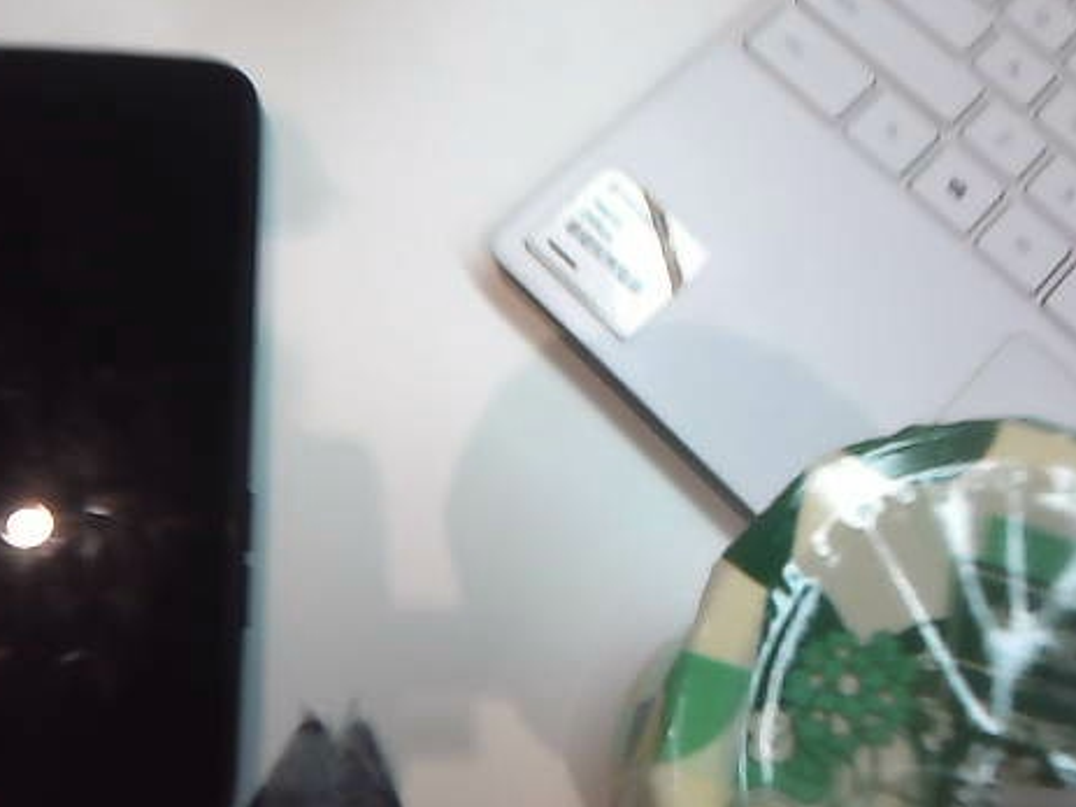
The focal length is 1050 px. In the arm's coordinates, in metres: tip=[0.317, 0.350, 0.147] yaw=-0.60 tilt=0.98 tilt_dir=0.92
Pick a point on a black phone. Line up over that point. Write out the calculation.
Black phone: pixel (8, 668)
Where the gripper would land: (337, 765)
Offset right in the picture: about -0.058 m
Offset up in the picture: about 0.015 m
Picture right, in the arm's axes = (cos(yaw), sin(yaw)) = (cos(-0.60), sin(-0.60)) = (0.825, -0.565)
Picture up, in the arm's axes = (-sin(yaw), cos(yaw)) = (0.565, 0.825)
Move = offset right * picture right + offset up * picture up = -0.058 * (0.825, -0.565) + 0.015 * (0.565, 0.825) = (-0.039, 0.045) m
Target = tip + move = (0.317, 0.350) + (-0.039, 0.045) = (0.278, 0.395) m
Length of the move = sqrt((-0.039)^2 + 0.045^2) = 0.060 m
Lined up before the move (within 0.02 m)? 0.060 >= 0.02, so no
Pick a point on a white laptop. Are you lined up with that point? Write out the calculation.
White laptop: pixel (870, 222)
Where the gripper would land: (337, 765)
Offset right in the picture: about 0.112 m
Offset up in the picture: about 0.114 m
Picture right, in the arm's axes = (cos(yaw), sin(yaw)) = (cos(-0.60), sin(-0.60)) = (0.825, -0.565)
Picture up, in the arm's axes = (-sin(yaw), cos(yaw)) = (0.565, 0.825)
Move = offset right * picture right + offset up * picture up = 0.112 * (0.825, -0.565) + 0.114 * (0.565, 0.825) = (0.157, 0.031) m
Target = tip + move = (0.317, 0.350) + (0.157, 0.031) = (0.474, 0.381) m
Length of the move = sqrt(0.157^2 + 0.031^2) = 0.160 m
Lined up (within 0.02 m)? 0.160 >= 0.02, so no
